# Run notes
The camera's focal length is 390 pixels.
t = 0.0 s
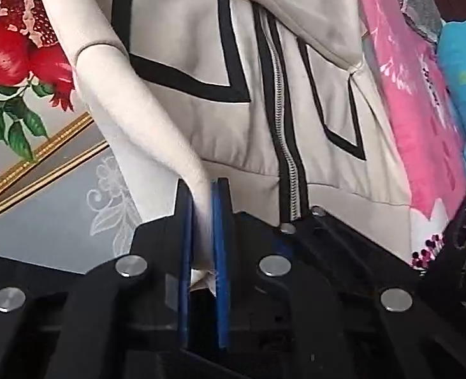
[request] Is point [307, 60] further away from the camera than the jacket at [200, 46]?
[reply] yes
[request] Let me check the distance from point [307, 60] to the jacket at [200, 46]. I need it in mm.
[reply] 174
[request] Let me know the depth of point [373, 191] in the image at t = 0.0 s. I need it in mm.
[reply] 456
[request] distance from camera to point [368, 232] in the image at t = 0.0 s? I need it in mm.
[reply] 421
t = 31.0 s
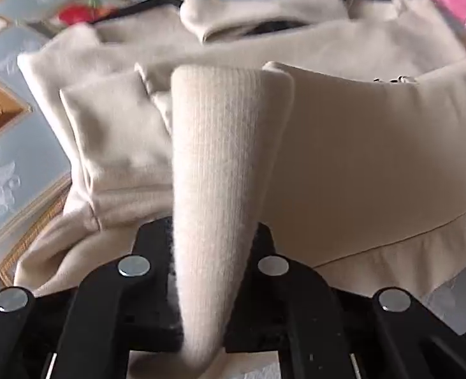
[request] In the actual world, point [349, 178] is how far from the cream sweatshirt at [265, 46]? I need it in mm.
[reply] 251
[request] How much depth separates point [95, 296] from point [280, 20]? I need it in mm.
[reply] 314
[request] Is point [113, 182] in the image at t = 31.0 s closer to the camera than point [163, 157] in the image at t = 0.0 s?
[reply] no
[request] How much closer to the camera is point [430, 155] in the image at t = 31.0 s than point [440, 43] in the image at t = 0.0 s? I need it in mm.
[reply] 993
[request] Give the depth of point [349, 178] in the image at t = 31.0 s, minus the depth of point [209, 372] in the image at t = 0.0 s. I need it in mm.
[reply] 25
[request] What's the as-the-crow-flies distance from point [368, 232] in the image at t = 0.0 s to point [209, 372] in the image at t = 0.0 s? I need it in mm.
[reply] 332
